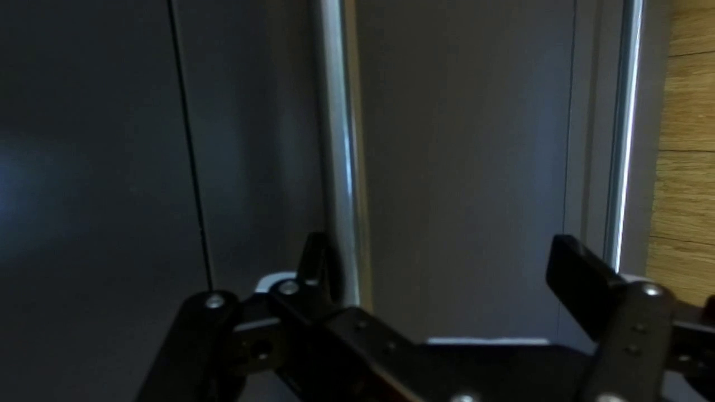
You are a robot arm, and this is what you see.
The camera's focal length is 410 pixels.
> depth of the handle located at (342, 145)
About 0.136 m.
> Need depth of point (423, 76) from the camera.
About 0.206 m.
> Is point (461, 204) located more distant from the camera compared to point (132, 210)?
Yep.
> How far would I have to move to get from point (627, 82) to the handle located at (342, 145) in a straight line?
About 0.308 m.
> What's nearer the camera in this picture, point (75, 284) or point (627, 82)?
Point (75, 284).
> Determine whether point (173, 187) is positioned at a distance of less than 0.2 m from the camera.
Yep.
